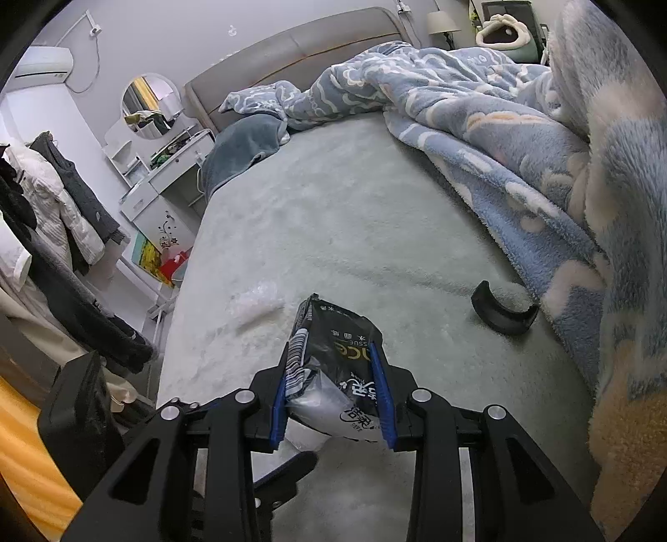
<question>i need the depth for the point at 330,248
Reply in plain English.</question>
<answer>The point at 330,248 is at a depth of 30.1 centimeters.</answer>
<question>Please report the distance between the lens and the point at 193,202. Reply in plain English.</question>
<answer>Measured from the camera, the point at 193,202 is 161.9 centimeters away.</answer>
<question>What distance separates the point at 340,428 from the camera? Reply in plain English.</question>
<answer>The distance between the lens and the point at 340,428 is 7.9 centimeters.</answer>
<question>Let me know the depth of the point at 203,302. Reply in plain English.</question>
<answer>In this image, the depth of the point at 203,302 is roughly 35.1 centimeters.</answer>
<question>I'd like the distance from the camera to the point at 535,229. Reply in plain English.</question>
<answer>The range from the camera to the point at 535,229 is 15.1 centimeters.</answer>
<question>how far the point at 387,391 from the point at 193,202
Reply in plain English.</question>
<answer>In the real scene, the point at 387,391 and the point at 193,202 are separated by 195.4 centimeters, point to point.</answer>
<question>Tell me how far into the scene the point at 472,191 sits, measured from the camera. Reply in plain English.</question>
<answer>In camera coordinates, the point at 472,191 has a depth of 21.9 centimeters.</answer>
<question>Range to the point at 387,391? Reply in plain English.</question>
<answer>The point at 387,391 has a depth from the camera of 7.9 centimeters.</answer>
